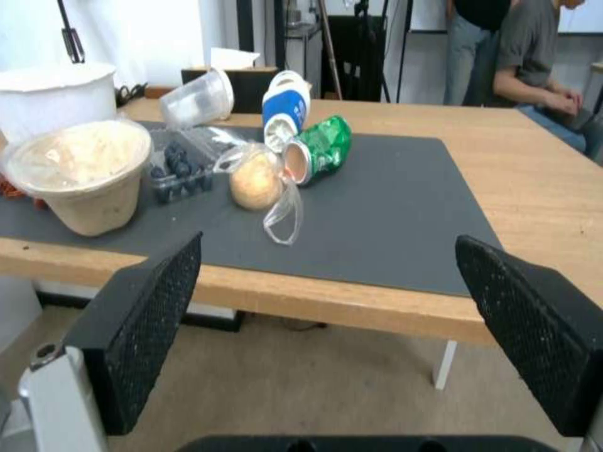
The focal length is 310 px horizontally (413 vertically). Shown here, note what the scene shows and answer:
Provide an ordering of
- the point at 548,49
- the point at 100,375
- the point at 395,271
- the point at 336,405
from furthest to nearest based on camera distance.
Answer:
the point at 548,49, the point at 336,405, the point at 395,271, the point at 100,375

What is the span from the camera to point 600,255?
0.313m

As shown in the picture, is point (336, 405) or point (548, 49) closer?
point (336, 405)

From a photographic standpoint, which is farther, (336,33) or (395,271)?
(336,33)

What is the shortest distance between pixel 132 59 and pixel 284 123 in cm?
62.5

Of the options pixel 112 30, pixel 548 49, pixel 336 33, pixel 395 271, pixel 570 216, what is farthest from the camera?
pixel 336 33

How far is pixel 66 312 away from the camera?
131.7 cm

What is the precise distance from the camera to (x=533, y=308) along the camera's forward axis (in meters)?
0.081

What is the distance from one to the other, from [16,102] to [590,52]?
10.786 feet

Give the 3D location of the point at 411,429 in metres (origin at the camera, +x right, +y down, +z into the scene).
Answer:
(0.356, 0.484, 0.972)

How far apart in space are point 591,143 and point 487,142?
1.460 meters

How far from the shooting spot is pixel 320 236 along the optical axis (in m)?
0.351

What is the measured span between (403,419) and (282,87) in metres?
0.867

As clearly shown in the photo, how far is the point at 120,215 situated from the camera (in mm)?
351

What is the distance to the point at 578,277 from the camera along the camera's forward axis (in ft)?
0.950

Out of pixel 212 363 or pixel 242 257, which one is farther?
pixel 212 363

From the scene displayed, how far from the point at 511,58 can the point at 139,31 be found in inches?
69.19

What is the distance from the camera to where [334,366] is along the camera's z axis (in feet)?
3.712

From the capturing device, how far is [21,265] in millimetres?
337

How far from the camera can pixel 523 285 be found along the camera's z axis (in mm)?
87

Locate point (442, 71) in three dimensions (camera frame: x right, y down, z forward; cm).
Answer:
(118.9, -99.2, 253.2)

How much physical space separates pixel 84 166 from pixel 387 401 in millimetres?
995

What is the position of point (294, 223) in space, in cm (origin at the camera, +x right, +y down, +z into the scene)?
(-0.8, -0.4, 36.3)
